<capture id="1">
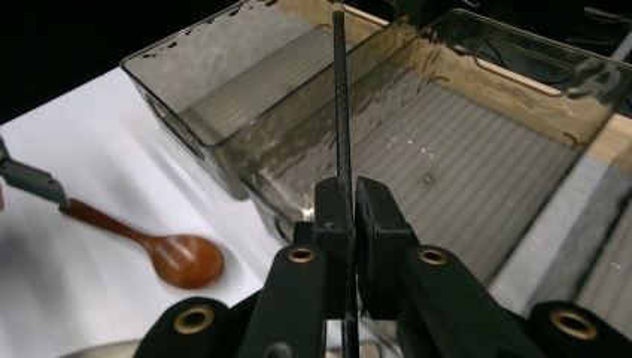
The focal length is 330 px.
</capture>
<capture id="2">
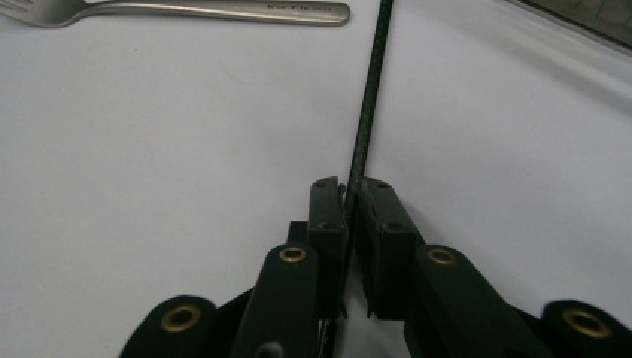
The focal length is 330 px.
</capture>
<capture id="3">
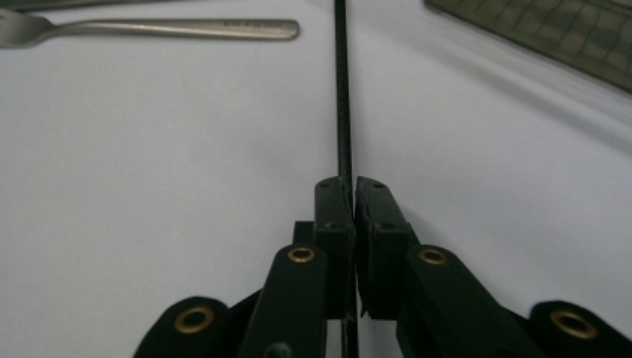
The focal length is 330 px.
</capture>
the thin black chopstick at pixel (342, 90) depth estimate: 145 millimetres
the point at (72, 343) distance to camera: 105 millimetres
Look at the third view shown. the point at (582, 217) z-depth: 116 millimetres
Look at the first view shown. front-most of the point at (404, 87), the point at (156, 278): the point at (156, 278)
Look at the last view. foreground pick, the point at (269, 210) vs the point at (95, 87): the point at (269, 210)
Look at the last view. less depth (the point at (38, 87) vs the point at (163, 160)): the point at (163, 160)
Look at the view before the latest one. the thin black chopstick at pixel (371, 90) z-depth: 130 millimetres
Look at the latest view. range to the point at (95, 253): 118 millimetres
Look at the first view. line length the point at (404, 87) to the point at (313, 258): 285 millimetres
